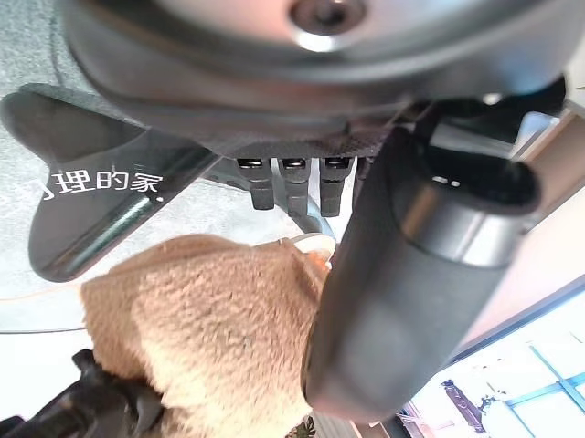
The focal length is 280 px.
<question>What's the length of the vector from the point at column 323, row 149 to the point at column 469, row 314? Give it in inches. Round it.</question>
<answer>2 inches</answer>
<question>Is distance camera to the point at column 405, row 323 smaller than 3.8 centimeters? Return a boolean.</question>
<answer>False</answer>
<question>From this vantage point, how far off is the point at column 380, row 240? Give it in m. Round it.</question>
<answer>0.06 meters</answer>
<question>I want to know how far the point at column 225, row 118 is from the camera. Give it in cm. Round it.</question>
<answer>6 centimeters</answer>
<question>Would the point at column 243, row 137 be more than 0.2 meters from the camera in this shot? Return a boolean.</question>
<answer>False</answer>
